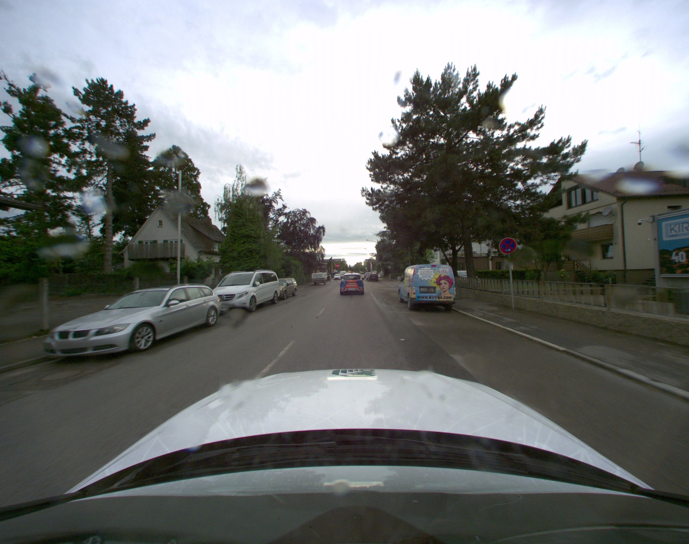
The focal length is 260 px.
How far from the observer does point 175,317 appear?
6958mm

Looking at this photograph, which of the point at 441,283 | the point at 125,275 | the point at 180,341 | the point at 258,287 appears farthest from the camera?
the point at 125,275

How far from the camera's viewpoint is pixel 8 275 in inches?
935

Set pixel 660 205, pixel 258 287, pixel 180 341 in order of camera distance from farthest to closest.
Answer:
pixel 660 205 → pixel 258 287 → pixel 180 341

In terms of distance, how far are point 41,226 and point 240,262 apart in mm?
19496

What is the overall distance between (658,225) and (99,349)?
79.8 ft

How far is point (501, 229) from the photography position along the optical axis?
12756 millimetres

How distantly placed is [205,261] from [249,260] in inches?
425

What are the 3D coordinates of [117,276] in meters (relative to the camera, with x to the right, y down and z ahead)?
(-21.68, 0.45, 25.46)

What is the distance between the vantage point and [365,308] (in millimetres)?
10797

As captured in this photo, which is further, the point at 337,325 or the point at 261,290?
the point at 261,290

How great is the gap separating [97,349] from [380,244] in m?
48.5

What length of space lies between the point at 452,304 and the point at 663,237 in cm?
1392

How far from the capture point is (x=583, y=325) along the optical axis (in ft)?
20.8

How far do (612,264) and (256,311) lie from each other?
1048 inches

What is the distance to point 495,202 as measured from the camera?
13.6 meters

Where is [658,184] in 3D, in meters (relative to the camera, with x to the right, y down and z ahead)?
(25.36, -6.94, 20.49)

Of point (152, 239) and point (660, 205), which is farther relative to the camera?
point (152, 239)

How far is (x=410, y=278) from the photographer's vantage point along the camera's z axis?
10635 millimetres

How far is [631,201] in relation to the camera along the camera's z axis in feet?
64.1

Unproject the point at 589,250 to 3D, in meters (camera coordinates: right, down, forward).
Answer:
(21.27, -1.82, 22.19)

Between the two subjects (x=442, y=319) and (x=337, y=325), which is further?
(x=442, y=319)

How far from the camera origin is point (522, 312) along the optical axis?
332 inches
